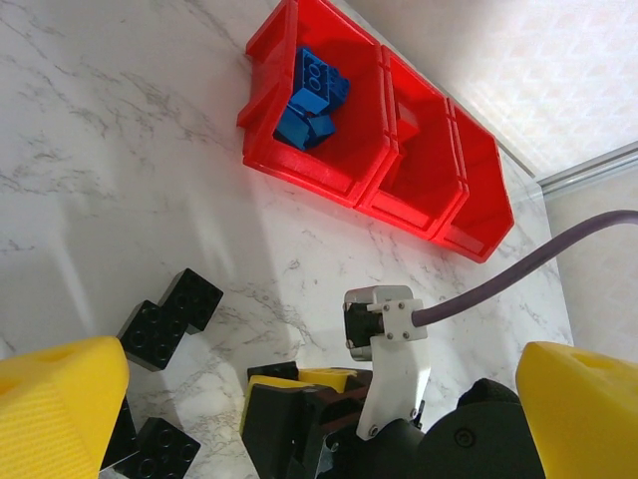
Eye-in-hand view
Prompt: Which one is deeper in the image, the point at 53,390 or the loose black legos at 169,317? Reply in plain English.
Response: The loose black legos at 169,317 is farther.

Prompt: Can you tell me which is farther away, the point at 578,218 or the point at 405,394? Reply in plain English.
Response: The point at 578,218 is the more distant one.

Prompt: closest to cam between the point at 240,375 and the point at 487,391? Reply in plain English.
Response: The point at 487,391 is in front.

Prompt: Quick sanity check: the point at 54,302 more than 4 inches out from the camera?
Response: yes

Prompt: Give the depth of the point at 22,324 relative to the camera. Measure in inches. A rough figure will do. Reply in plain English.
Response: 8 inches.

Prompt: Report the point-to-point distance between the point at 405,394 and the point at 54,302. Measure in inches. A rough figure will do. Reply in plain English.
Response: ~8 inches

